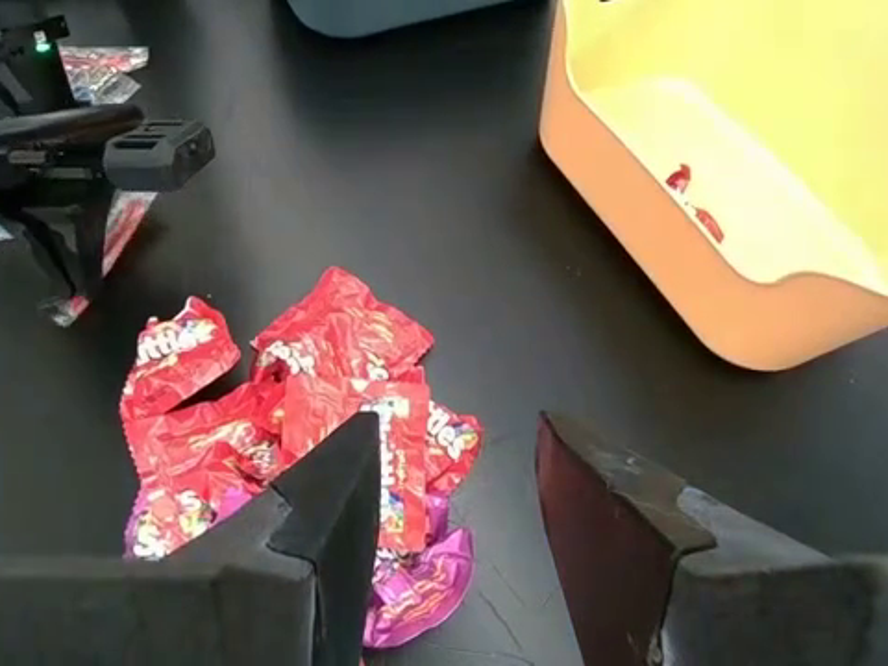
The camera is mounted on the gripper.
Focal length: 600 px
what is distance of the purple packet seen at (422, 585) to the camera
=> ~26.9 cm
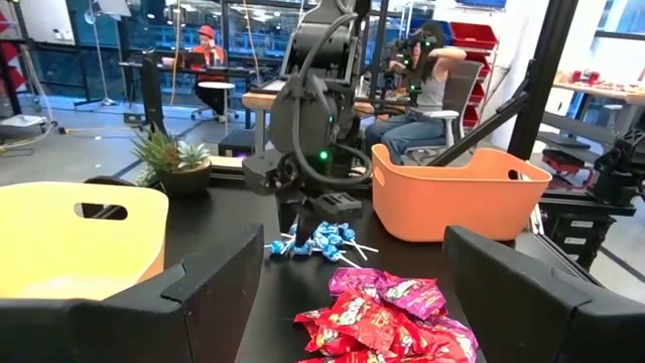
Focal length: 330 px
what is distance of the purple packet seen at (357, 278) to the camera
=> ~39.7 cm
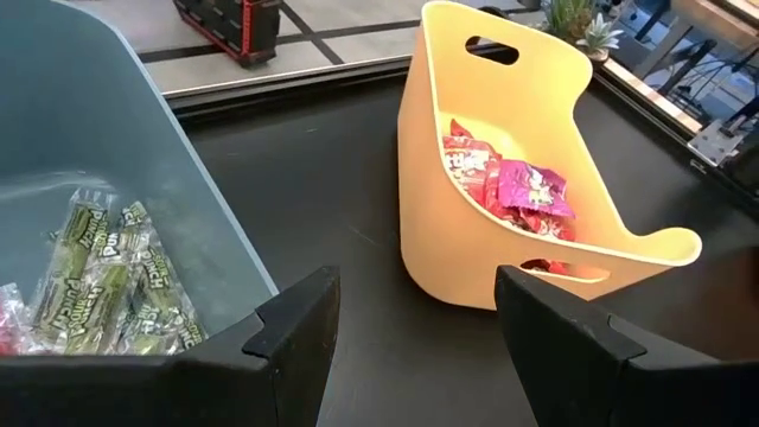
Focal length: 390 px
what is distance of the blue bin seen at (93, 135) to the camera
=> ~24.2 cm
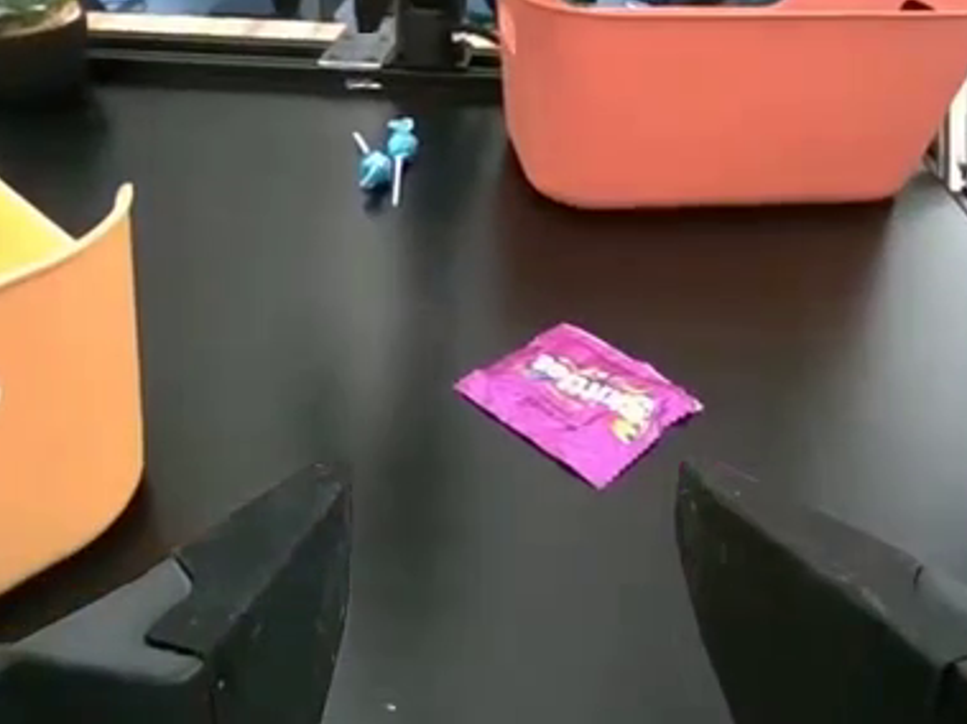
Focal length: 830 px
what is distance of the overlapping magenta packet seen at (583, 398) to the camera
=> ~35.6 cm
